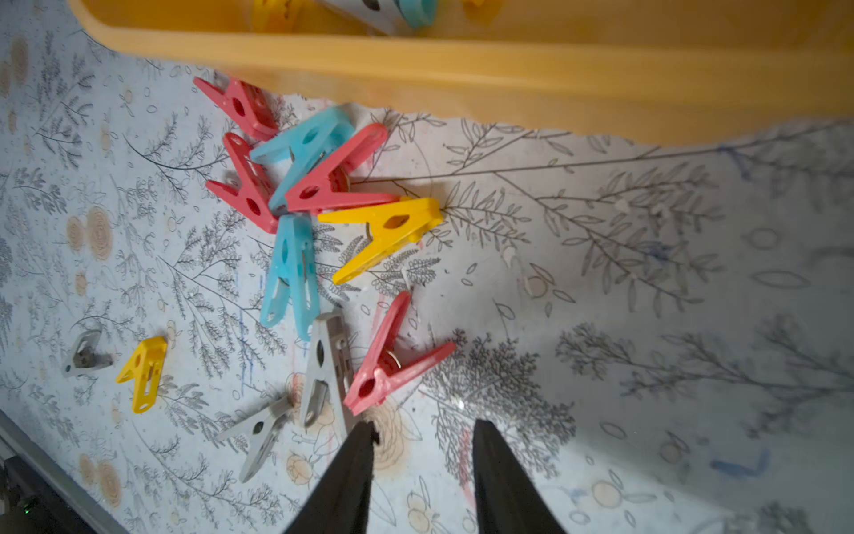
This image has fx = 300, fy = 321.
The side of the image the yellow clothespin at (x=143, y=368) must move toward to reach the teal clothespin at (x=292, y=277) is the right.
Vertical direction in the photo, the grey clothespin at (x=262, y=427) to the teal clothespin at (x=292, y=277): up.
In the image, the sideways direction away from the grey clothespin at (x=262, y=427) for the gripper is right.
